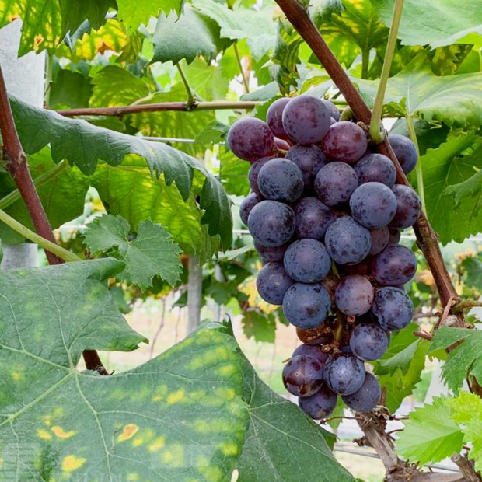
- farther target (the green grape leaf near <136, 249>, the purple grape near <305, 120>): the green grape leaf
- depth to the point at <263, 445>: 50.7cm
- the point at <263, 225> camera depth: 50.3cm
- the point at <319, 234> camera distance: 51.2cm
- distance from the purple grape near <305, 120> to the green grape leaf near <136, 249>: 16.5cm
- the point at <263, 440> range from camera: 51.0cm
